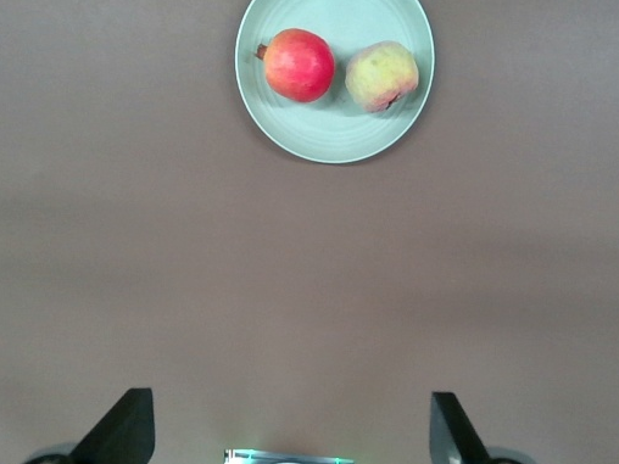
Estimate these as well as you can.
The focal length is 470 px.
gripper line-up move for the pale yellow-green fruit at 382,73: 7.1cm right, then 18.4cm up
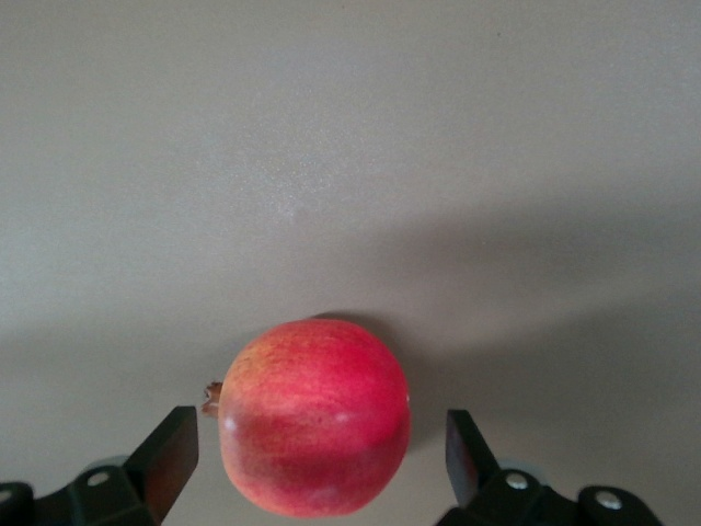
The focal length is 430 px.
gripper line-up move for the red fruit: 0.3cm left, then 1.6cm up
